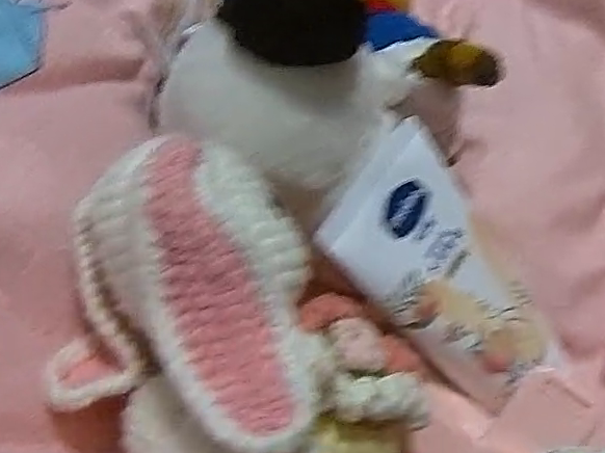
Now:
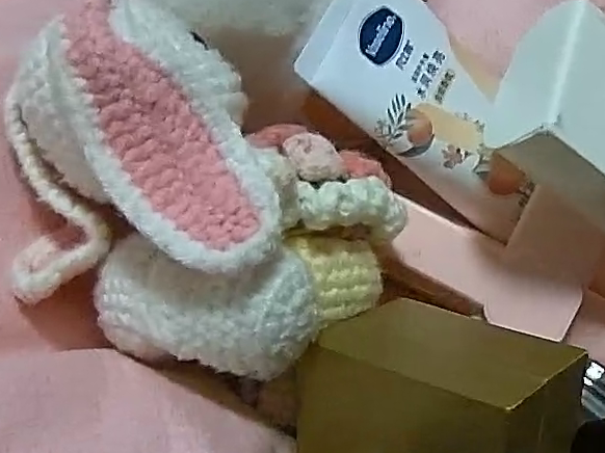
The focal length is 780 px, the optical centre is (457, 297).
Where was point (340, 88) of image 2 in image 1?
[358, 257]
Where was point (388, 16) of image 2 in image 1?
[415, 189]
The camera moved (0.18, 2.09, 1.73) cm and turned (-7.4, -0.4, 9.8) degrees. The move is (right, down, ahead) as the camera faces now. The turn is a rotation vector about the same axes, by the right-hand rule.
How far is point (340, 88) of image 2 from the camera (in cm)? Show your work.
Same point in image 1: (358, 257)
Lens distortion: too large to triangulate
Depth by eye ≈ 21.4 cm
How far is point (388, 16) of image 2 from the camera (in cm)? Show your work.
Same point in image 1: (415, 189)
Lens distortion: too large to triangulate
Depth by eye ≈ 23.0 cm
